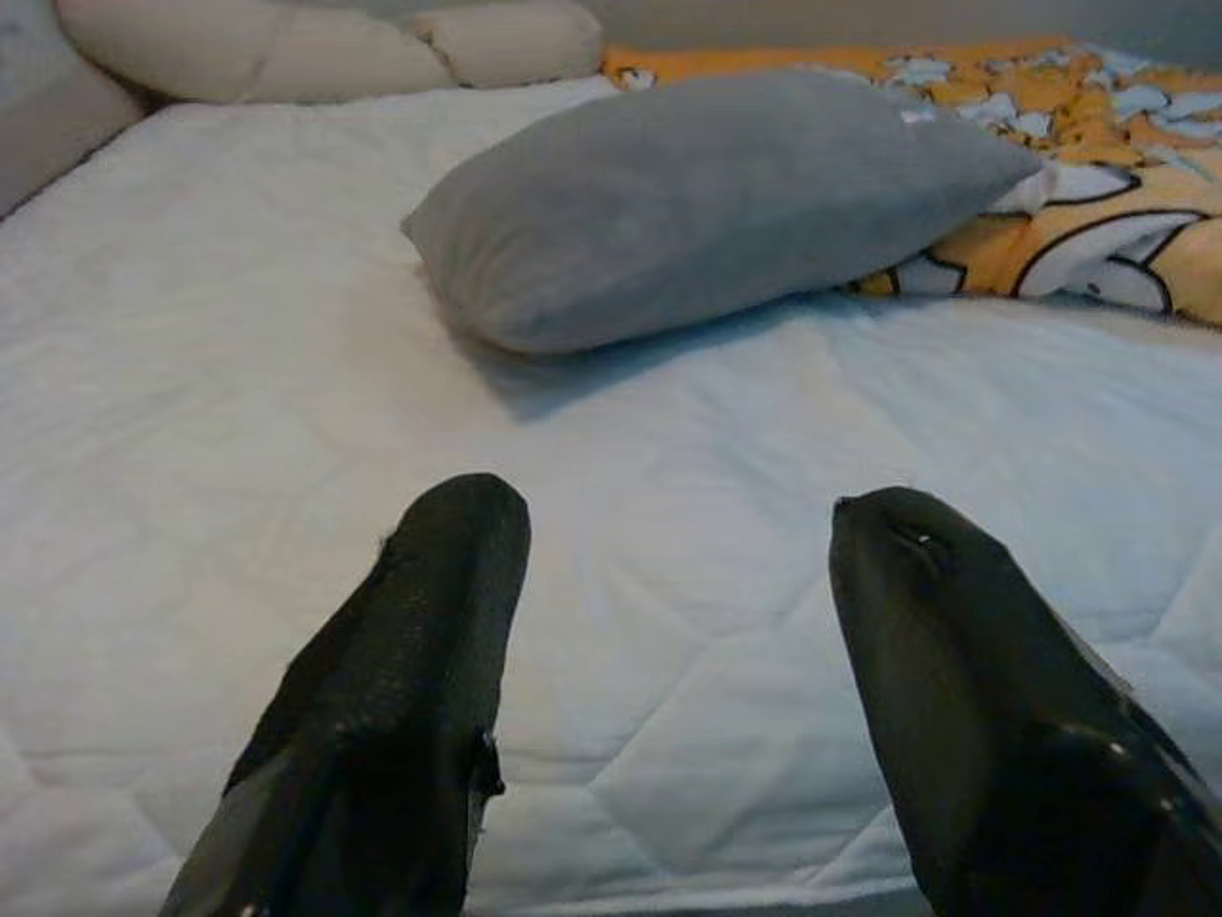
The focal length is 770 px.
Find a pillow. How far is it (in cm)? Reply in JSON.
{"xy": [690, 201], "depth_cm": 46.5}
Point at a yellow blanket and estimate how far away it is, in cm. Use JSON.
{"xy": [1117, 224], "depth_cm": 53.4}
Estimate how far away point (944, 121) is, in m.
0.54
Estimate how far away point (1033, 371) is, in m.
0.51
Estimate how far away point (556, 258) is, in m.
0.44
